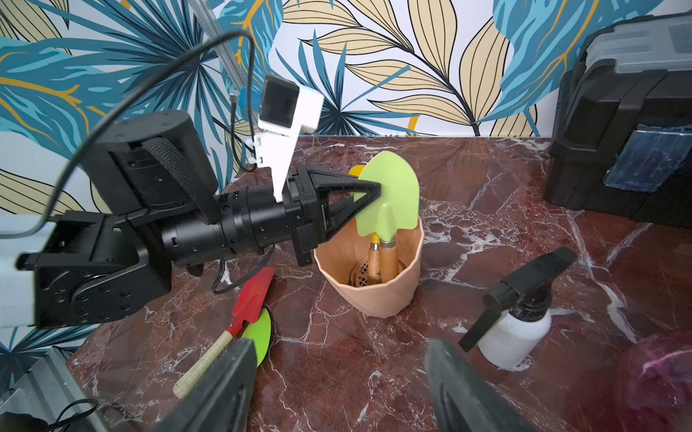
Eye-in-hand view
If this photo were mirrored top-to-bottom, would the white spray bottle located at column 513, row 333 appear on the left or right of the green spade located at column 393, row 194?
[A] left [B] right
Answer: B
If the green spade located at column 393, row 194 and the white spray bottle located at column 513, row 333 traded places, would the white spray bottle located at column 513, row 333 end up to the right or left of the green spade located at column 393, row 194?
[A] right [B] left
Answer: B
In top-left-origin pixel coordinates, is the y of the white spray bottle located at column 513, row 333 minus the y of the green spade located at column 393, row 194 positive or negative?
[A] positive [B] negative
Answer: A
